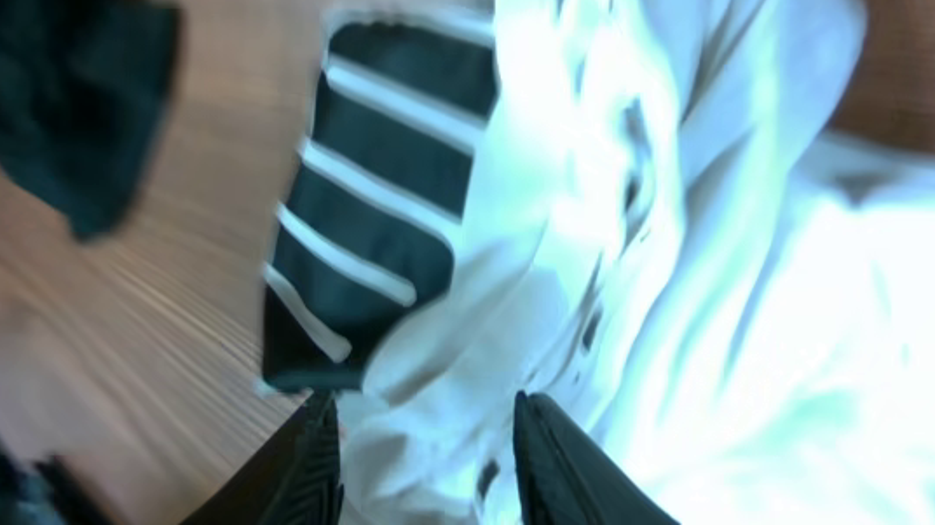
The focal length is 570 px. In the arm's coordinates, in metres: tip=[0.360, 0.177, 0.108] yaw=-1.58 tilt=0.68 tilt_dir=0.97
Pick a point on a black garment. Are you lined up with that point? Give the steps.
Black garment: at (51, 63)
Going straight down, the gripper lands at: (578, 327)
Error right in the image ≈ -0.345 m
Error up in the image ≈ 0.106 m
Image right, in the arm's axes = (cos(yaw), sin(yaw)) = (cos(-1.58), sin(-1.58)) = (-0.009, -1.000)
Image up, in the arm's axes = (-sin(yaw), cos(yaw)) = (1.000, -0.009)
Move = error right * image right + error up * image up = -0.345 * (-0.009, -1.000) + 0.106 * (1.000, -0.009) = (0.109, 0.344) m
Target = tip + move = (0.360, 0.177) + (0.109, 0.344) = (0.469, 0.521) m
Distance to move = sqrt(0.109^2 + 0.344^2) = 0.361 m
Lined up (within 0.02 m)? 0.361 >= 0.02, so no
